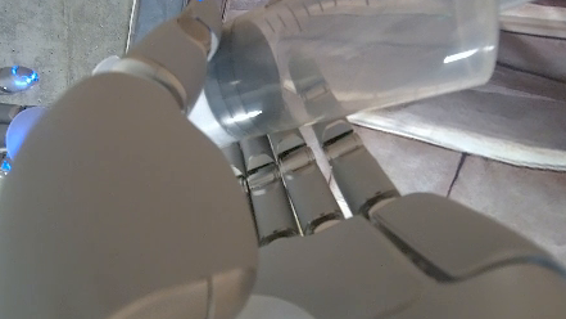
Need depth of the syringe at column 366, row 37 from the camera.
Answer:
0.110 m
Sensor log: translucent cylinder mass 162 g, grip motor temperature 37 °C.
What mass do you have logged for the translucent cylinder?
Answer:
The translucent cylinder's logged mass is 162 g.
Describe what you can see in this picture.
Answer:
A grey robotic hand with jointed fingers holds a translucent plastic cylinder with graduation marks, with brownish and pale surfaces behind it.
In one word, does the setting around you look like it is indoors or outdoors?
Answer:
Indoors
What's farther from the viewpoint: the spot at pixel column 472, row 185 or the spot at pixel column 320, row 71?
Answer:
the spot at pixel column 472, row 185
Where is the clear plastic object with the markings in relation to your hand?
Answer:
In your fingers' grasp
